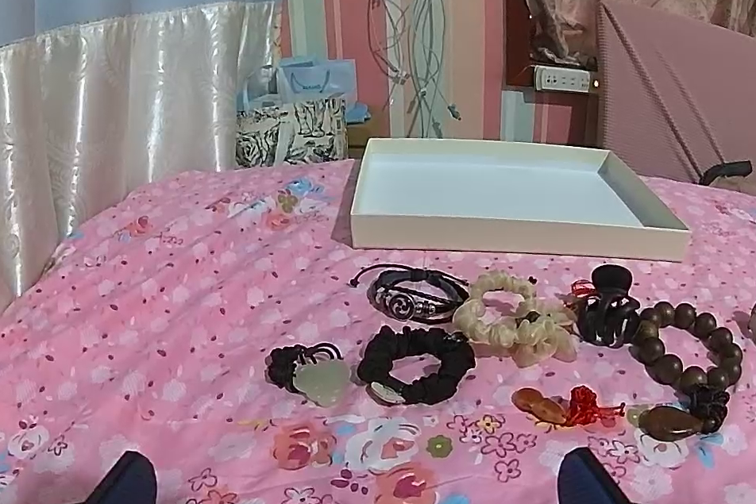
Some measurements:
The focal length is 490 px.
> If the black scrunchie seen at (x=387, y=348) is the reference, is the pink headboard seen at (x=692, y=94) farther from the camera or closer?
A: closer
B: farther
B
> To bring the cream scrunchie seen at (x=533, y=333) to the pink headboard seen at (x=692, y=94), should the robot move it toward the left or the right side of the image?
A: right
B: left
A
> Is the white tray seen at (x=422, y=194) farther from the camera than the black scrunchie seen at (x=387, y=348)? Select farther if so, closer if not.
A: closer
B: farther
B
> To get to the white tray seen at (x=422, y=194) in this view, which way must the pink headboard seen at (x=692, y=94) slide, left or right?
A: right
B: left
B
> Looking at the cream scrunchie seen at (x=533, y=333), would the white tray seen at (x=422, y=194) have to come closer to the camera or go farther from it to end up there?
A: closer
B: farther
A
